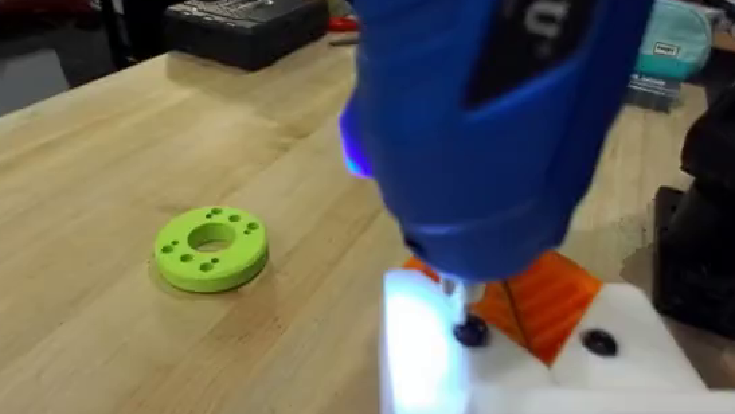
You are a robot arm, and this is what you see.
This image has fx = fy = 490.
Estimate how far the point at (217, 394) lies from the point at (191, 292) in the physical scene.
A) 94 mm
B) 67 mm
Answer: A)
Okay, the point at (637, 281) versus the point at (118, 22): which one's closer to the camera?
A) the point at (118, 22)
B) the point at (637, 281)
Answer: B)
Please estimate how far the point at (637, 281) lies from the point at (118, 22).
A) 1464 mm
B) 2886 mm
Answer: B)
is the point at (191, 292) nearer to camera compared to the point at (273, 371)
A) Yes
B) No
Answer: B)
What's the spatial distance between the point at (57, 252) and the point at (273, 371)?
A) 800 mm
B) 218 mm
C) 417 mm
Answer: B)
depth from camera for the point at (321, 207)
A) 969 mm
B) 1977 mm
C) 475 mm
Answer: C)
the camera and the point at (57, 252) less than 300 mm apart?
A) Yes
B) No
Answer: B)
